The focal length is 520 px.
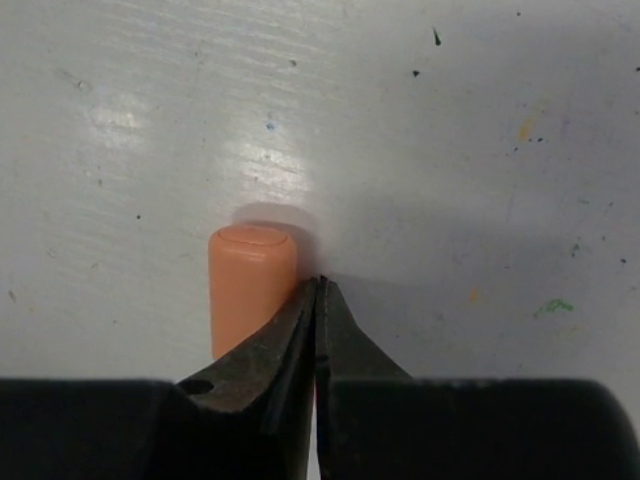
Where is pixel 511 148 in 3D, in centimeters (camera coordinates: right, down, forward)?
(4.8, -2.3, 12.7)

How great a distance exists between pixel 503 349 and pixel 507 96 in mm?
73

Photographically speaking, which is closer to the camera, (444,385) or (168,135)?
(444,385)

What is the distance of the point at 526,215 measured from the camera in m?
0.133

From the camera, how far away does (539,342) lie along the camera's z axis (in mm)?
146

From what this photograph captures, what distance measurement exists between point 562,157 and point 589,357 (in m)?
0.061

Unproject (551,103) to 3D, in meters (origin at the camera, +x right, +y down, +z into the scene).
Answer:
(0.056, -0.033, 0.121)

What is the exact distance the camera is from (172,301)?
161 millimetres

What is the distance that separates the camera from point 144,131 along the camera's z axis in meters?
0.141

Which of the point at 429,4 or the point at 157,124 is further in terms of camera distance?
the point at 157,124

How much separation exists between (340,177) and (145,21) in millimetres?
63

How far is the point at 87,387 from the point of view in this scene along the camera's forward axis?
35mm

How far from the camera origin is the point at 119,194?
5.89 inches

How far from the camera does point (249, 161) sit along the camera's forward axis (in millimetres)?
140

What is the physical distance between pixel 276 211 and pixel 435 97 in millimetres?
52

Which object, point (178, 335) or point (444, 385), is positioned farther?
point (178, 335)

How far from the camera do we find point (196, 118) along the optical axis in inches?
5.40

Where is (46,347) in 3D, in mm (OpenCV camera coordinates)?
(-93, 36, 177)

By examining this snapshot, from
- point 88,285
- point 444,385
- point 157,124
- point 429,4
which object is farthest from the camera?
point 88,285

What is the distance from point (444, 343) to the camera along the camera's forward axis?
0.151 meters

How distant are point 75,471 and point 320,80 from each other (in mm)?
112

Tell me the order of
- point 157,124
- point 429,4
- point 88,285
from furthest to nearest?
1. point 88,285
2. point 157,124
3. point 429,4
